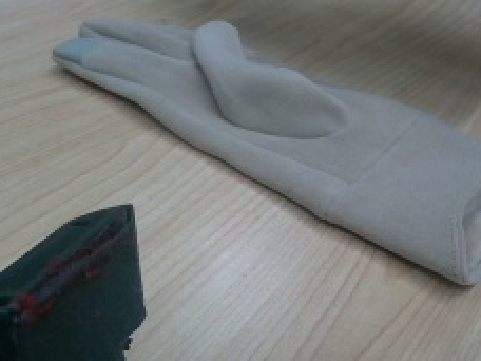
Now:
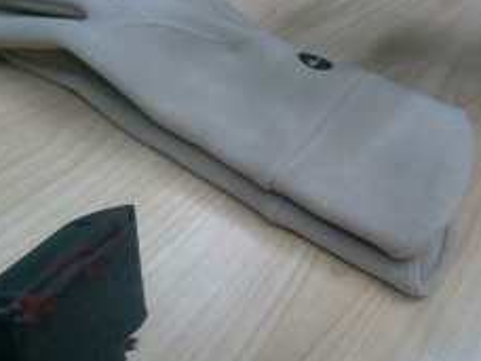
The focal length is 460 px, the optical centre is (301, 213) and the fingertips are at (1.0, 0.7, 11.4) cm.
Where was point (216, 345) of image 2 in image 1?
[279, 336]
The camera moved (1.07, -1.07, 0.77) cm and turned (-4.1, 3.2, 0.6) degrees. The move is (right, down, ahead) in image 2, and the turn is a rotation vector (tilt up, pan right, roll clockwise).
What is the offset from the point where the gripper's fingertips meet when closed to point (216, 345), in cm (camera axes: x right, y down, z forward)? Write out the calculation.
In image 1: (279, 336)
Lens distortion: small
With the camera's turn undone = (279, 336) rotated by (4.1, -3.2, -0.6) degrees = (255, 302)
Disparity in y = 302 - 345 = -43 px
Pixels from centre = 302 - 213 = 89 px
Depth = (focal length * move down - pixels from centre * move ahead) / disparity = (460 * (-1.07) - 89 * 0.77) / (-43) = (-492.2 - 68.53) / (-43) = -560.73 / (-43) = 13.0 cm
Right of the camera = (x - centre x) * depth / focal length = (216 - 301) * 13.0 / 460 = -2.4 cm
Down from the camera = (y - centre y) * depth / focal length = (345 - 213) * 13.0 / 460 = 3.7 cm
From the fingertips = (right, down, depth) - fingertips = (-2.4, 3.7, 13.0) - (1.0, 0.7, 11.4) = (-3.4, 3.0, 1.6) cm
Would closing now pinch that exact spot? no
